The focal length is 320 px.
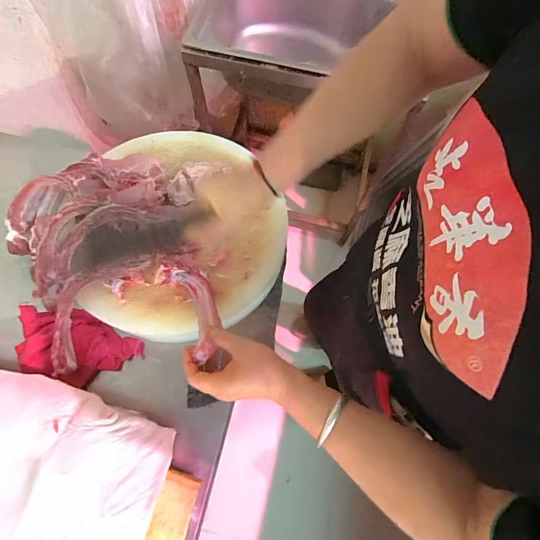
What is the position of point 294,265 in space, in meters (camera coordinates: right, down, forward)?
(0.117, -0.020, 1.519)

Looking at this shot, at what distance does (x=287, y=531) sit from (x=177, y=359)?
1048 mm

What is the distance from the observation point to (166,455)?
0.46 meters

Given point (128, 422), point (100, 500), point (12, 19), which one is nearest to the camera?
point (100, 500)

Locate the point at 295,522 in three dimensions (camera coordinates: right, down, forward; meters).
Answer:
(0.098, 0.950, 1.218)

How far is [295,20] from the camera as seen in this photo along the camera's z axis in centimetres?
114.7

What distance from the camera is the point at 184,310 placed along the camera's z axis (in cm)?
53.0

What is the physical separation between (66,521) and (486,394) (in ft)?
1.56

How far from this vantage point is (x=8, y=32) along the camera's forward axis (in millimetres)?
986

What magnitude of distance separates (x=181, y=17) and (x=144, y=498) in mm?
1265

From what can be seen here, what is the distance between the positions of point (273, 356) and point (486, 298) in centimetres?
27.2

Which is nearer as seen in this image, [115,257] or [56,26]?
[115,257]

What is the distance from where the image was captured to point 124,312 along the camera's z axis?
51.9 centimetres

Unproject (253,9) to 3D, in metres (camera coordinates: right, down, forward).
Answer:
(-0.058, -0.900, 1.119)

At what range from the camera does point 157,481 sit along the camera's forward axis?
434mm

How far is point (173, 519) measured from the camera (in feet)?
1.51

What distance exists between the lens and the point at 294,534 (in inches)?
47.16

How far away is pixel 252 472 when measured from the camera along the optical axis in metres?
1.13

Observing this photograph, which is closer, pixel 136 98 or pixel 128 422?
pixel 128 422

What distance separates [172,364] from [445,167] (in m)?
0.52

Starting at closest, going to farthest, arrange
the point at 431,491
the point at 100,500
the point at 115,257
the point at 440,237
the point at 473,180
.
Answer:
the point at 473,180 < the point at 440,237 < the point at 431,491 < the point at 100,500 < the point at 115,257

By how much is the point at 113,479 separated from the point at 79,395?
0.12 meters

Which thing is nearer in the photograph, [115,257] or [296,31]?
[115,257]
